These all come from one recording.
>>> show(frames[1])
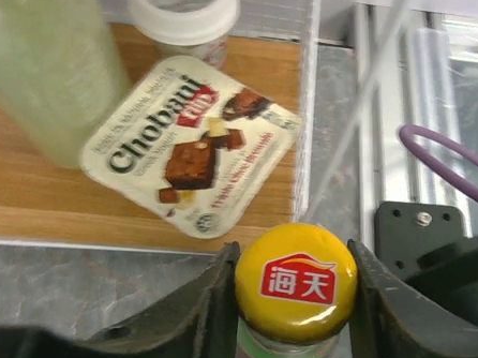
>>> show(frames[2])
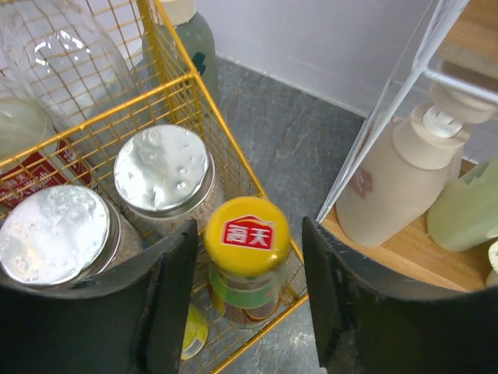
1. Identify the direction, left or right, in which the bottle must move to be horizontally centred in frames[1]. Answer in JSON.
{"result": "right"}
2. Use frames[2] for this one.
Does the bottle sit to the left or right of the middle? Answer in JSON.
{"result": "right"}
